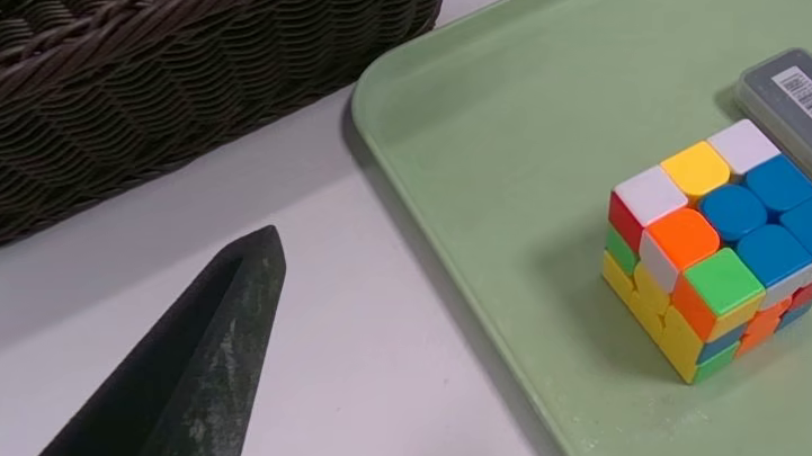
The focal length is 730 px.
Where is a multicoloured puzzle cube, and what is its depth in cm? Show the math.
Position in the image: (723, 229)
Edge pixels: (631, 311), (805, 176)
Size in pixels = √((805 − 631)² + (311 − 176)²) = 220 px
True size ≈ 7.3 cm
Distance from the camera = focal length × true size / size in pixels = 730 × 7.3 / 220 = 24.2 cm
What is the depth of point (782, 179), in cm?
22.9
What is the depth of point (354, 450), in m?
0.256
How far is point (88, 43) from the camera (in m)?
0.223
